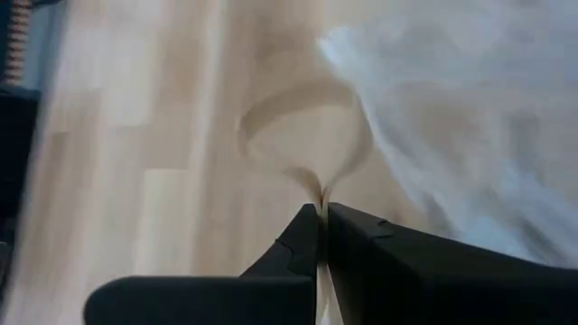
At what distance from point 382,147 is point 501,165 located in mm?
50

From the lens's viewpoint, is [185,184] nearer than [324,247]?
No

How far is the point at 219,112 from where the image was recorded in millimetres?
194

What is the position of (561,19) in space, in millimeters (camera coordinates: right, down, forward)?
(121, -65, 131)

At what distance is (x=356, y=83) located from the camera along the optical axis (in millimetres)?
158

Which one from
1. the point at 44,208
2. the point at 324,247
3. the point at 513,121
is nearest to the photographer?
the point at 324,247

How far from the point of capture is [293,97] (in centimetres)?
17.3

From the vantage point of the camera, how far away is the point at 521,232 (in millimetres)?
116

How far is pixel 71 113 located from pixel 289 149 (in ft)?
0.708

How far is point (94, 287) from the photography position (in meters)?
0.208

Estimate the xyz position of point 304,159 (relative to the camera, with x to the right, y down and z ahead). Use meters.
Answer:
(0.008, -0.003, 0.162)

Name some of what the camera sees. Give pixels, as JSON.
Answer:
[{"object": "wide tan rubber band", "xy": [302, 135]}]

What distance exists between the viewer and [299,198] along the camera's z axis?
0.160m

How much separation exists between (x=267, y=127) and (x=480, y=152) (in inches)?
4.33

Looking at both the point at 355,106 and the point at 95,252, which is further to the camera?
the point at 95,252

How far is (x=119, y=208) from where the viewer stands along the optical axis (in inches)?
8.37

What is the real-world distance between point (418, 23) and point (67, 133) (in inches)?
11.24

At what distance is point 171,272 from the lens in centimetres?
18.5
